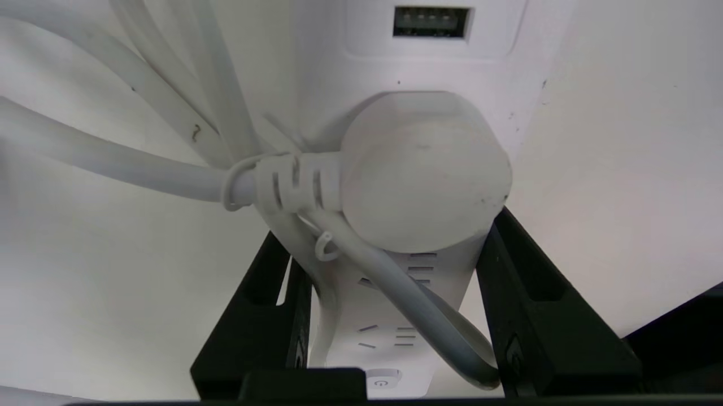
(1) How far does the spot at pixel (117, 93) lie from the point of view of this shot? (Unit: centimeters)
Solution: The camera is 12.1 centimeters from the spot at pixel (117, 93).
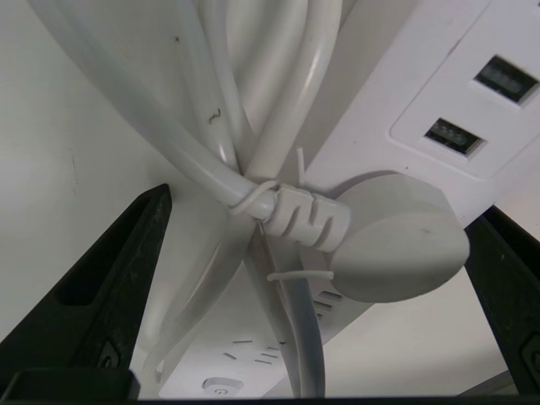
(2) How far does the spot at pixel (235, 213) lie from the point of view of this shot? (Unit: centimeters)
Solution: The camera is 7.4 centimeters from the spot at pixel (235, 213).
